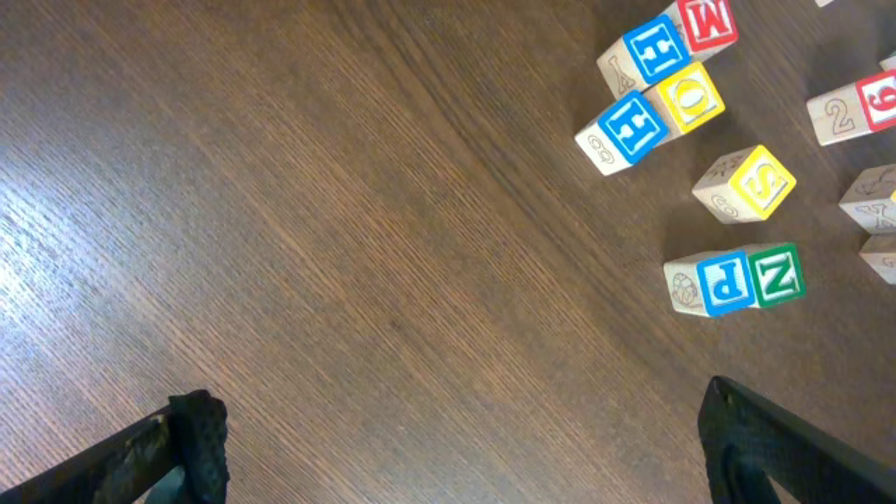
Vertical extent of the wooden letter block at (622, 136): 3 centimetres.
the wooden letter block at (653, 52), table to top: 3 centimetres.
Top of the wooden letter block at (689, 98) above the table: 3 centimetres.
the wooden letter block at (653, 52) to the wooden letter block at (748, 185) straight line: 9 centimetres.
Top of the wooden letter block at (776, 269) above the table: 3 centimetres.
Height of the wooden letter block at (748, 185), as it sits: 3 centimetres.
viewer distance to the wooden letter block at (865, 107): 25 centimetres.
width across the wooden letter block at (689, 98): 3 centimetres.
